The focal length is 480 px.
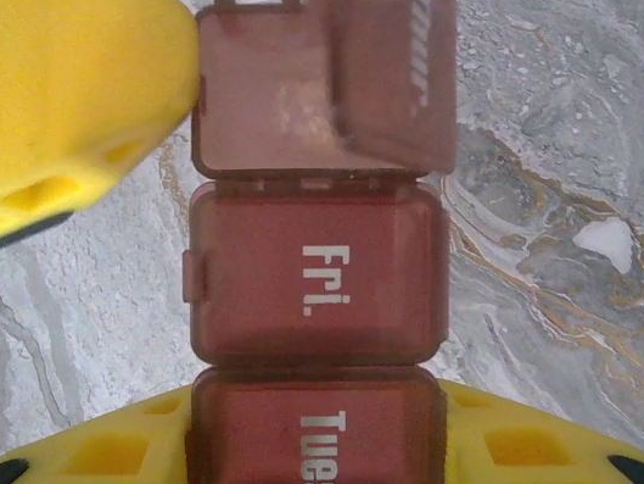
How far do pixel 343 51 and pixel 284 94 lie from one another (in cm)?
1.1

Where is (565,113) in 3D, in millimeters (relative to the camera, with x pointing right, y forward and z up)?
(103, 200, 54)

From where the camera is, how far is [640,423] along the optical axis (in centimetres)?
16.8

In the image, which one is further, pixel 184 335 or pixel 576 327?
pixel 184 335

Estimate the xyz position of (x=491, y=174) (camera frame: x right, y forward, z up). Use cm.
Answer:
(7.2, 20.3, 2.9)

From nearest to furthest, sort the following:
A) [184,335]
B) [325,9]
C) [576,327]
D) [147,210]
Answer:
[325,9]
[576,327]
[184,335]
[147,210]

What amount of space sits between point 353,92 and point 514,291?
0.145 meters

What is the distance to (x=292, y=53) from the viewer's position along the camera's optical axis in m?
0.071

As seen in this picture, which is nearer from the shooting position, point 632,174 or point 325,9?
point 325,9

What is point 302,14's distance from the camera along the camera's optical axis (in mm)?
71

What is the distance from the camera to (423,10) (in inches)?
2.78

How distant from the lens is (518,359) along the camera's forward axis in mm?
184

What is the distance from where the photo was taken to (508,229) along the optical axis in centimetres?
19.6

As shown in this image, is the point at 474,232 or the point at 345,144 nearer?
the point at 345,144

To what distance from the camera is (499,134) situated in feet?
0.677

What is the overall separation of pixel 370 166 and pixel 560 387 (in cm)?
14.8

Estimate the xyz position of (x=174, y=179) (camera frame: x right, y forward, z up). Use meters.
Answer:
(-0.079, 0.253, 0.034)

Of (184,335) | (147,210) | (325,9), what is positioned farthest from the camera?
(147,210)

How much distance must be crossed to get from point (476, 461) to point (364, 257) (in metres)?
0.031

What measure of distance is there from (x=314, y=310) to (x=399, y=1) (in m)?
0.048

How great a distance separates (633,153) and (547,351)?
8.6 centimetres

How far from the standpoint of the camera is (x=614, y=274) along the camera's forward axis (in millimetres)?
181

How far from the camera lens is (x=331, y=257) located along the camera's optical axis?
0.236ft
